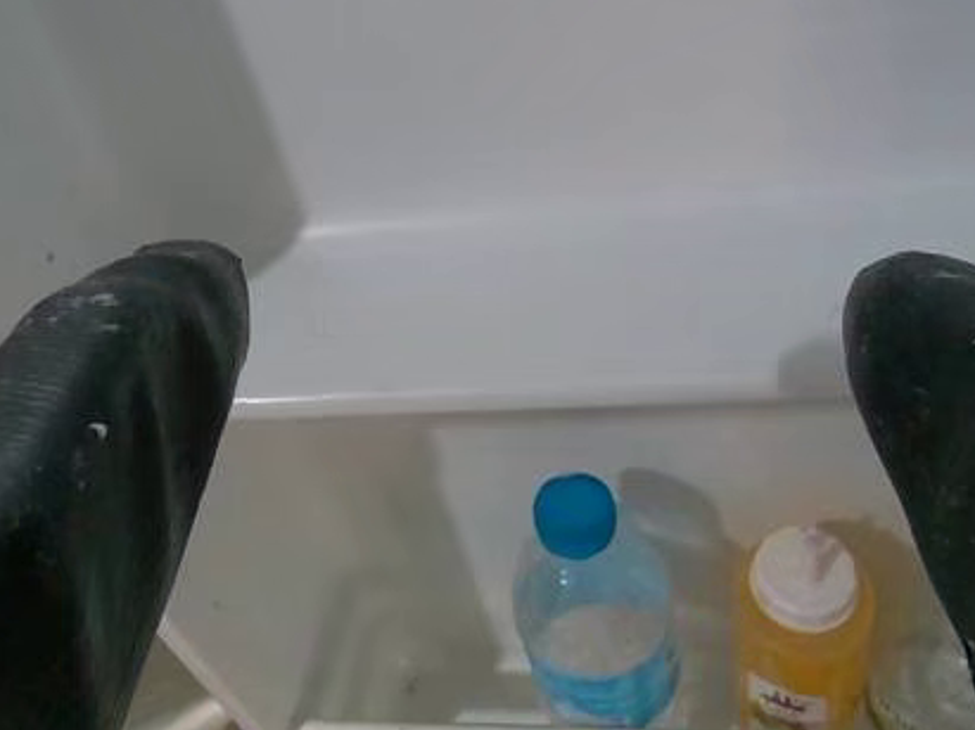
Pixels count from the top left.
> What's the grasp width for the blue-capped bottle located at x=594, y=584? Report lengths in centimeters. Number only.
6.3
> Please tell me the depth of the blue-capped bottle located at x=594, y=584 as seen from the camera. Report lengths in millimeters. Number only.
360
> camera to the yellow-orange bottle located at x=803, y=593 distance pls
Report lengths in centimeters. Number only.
37.3
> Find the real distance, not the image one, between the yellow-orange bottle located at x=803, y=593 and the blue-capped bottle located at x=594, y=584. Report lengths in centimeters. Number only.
8.4
